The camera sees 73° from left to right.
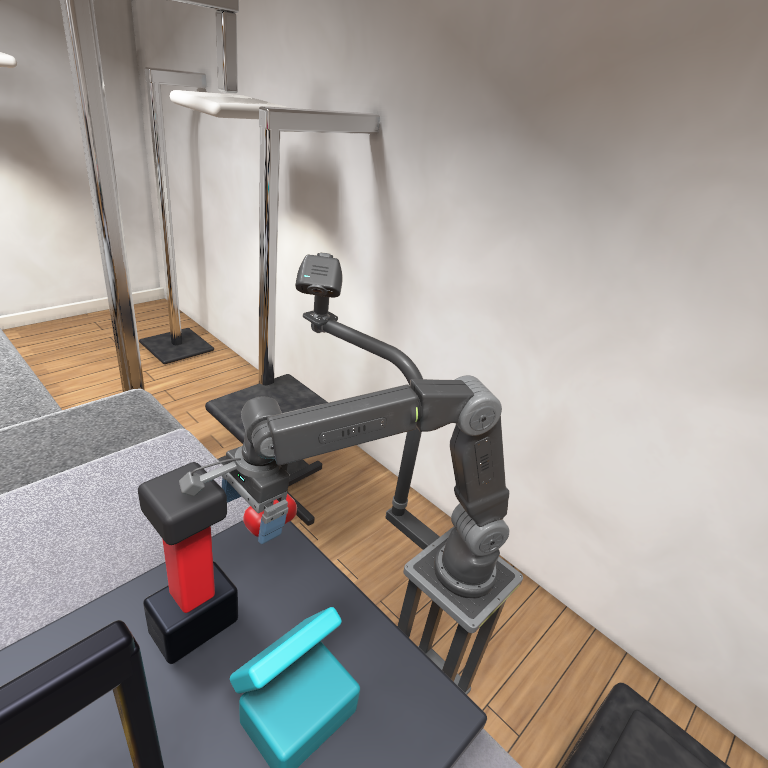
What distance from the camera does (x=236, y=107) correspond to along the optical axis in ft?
6.205

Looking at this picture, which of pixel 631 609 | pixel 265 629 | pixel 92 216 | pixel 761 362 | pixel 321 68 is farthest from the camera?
pixel 92 216

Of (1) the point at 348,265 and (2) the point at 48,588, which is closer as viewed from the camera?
(2) the point at 48,588

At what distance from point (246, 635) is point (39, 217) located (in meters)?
3.383

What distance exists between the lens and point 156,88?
8.722ft

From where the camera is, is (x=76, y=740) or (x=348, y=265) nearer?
(x=76, y=740)

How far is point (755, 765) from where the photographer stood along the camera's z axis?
171.1cm

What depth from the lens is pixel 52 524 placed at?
3.831ft

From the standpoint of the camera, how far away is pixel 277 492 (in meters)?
0.776

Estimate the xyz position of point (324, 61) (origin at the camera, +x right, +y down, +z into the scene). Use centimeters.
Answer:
(-25.1, -136.2, 217.7)

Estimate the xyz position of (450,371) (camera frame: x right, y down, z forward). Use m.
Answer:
(0.284, -0.053, 2.200)

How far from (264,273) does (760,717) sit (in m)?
2.319

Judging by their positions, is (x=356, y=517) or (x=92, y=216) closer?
(x=356, y=517)

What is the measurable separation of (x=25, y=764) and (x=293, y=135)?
7.971 ft

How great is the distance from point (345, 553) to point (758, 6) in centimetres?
216.7

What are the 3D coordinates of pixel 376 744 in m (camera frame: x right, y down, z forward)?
(-0.012, 0.589, 0.843)

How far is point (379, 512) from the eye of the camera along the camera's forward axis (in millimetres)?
2447

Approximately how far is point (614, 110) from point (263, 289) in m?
1.344

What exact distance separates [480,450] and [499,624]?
1470 mm

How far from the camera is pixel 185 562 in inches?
32.13

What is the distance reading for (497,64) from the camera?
1666 millimetres

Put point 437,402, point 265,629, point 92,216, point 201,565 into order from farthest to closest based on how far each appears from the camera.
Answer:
point 92,216, point 265,629, point 201,565, point 437,402

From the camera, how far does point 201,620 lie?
90.0 cm
